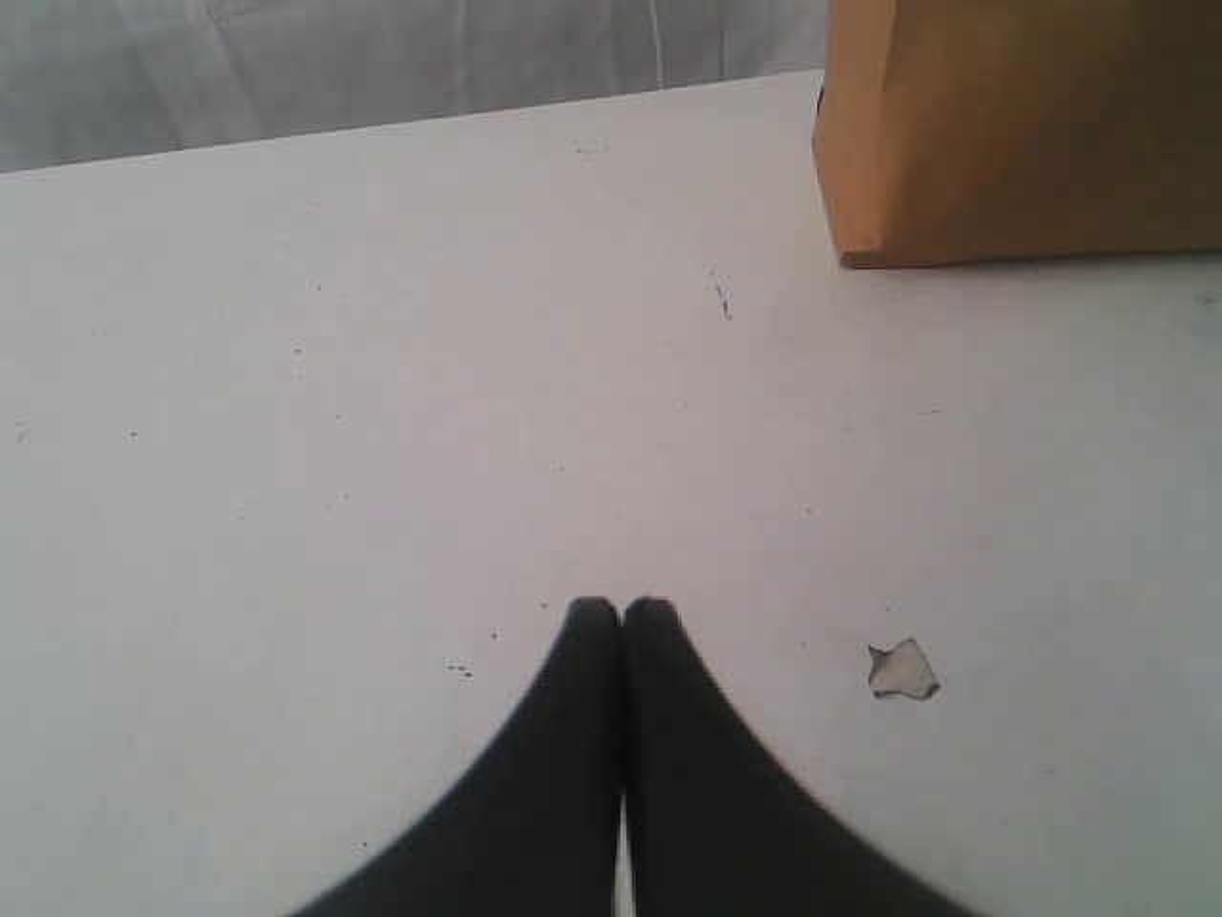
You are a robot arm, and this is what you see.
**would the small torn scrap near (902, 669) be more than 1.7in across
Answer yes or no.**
no

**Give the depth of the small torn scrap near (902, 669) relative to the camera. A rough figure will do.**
30cm

